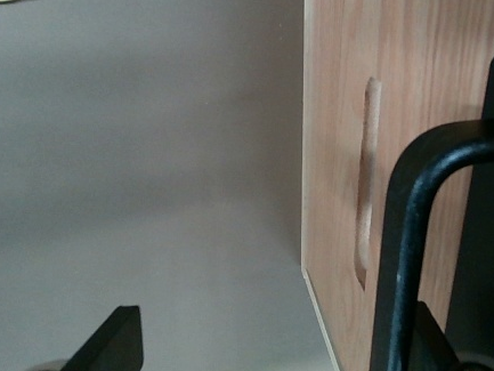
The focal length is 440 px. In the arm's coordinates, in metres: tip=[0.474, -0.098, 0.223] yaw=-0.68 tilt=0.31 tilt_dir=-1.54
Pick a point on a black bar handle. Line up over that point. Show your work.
Black bar handle: at (412, 244)
Where the gripper would land: (229, 108)
Error right in the image ≈ 0.033 m
Error up in the image ≈ 0.042 m (measured in the arm's xy plane; from this camera angle, the point appears below the landing spot)
Image right, in the arm's axes = (cos(yaw), sin(yaw)) = (cos(-0.68), sin(-0.68)) = (0.778, -0.629)
Image up, in the arm's axes = (-sin(yaw), cos(yaw)) = (0.629, 0.778)
Move = error right * image right + error up * image up = 0.033 * (0.778, -0.629) + 0.042 * (0.629, 0.778) = (0.052, 0.012) m
New position = tip + move = (0.474, -0.098) + (0.052, 0.012) = (0.526, -0.086) m
Distance to move = sqrt(0.052^2 + 0.012^2) = 0.053 m
Lined up to begin with (within 0.02 m)? 0.053 >= 0.02, so no
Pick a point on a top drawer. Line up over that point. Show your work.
Top drawer: at (446, 39)
Where the gripper would land: (229, 108)
Error right in the image ≈ 0.065 m
Error up in the image ≈ 0.087 m
Image right, in the arm's axes = (cos(yaw), sin(yaw)) = (cos(-0.68), sin(-0.68)) = (0.778, -0.629)
Image up, in the arm's axes = (-sin(yaw), cos(yaw)) = (0.629, 0.778)
Move = error right * image right + error up * image up = 0.065 * (0.778, -0.629) + 0.087 * (0.629, 0.778) = (0.105, 0.027) m
New position = tip + move = (0.474, -0.098) + (0.105, 0.027) = (0.579, -0.071) m
Distance to move = sqrt(0.105^2 + 0.027^2) = 0.108 m
Lined up to begin with (within 0.02 m)? 0.108 >= 0.02, so no
